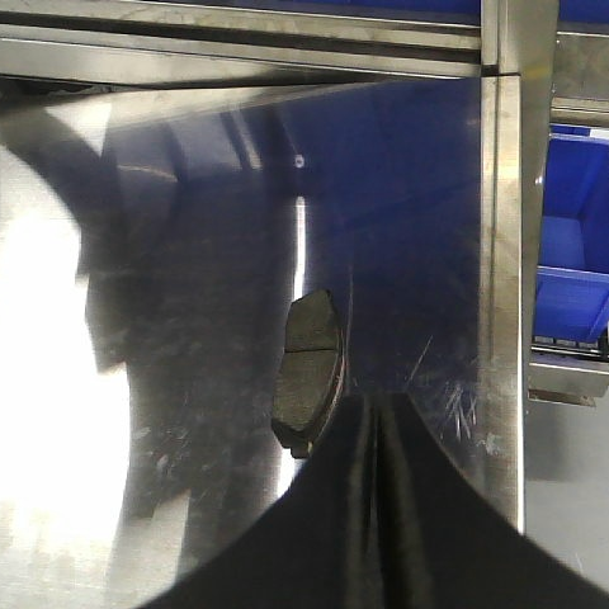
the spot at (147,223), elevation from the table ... 0.0 centimeters.
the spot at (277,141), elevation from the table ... 0.0 centimeters.
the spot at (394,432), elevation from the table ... 21.7 centimeters.
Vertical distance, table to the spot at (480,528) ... 23.7 centimeters.
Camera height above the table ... 31.1 centimeters.
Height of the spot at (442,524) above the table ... 23.7 centimeters.
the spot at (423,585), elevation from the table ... 24.4 centimeters.
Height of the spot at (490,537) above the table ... 23.8 centimeters.
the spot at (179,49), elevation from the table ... 3.3 centimeters.
